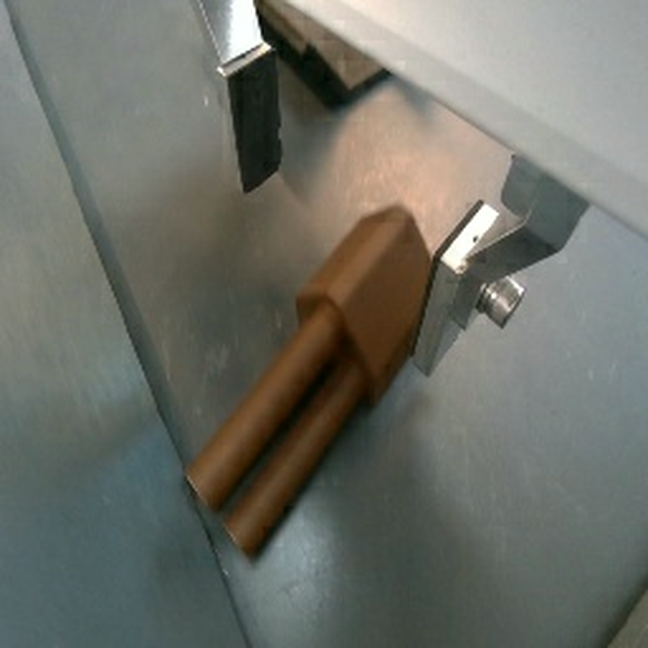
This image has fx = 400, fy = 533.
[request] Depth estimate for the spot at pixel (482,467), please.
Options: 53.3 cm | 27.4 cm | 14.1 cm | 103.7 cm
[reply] 14.1 cm
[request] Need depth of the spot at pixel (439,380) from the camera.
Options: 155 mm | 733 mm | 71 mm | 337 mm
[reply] 155 mm
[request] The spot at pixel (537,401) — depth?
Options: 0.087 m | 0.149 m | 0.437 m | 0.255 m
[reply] 0.149 m
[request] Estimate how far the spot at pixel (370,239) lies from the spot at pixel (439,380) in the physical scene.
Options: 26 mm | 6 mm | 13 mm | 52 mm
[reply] 52 mm
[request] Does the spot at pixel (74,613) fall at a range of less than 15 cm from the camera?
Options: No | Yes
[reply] Yes
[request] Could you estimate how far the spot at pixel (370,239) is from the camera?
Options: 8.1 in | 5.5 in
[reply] 5.5 in
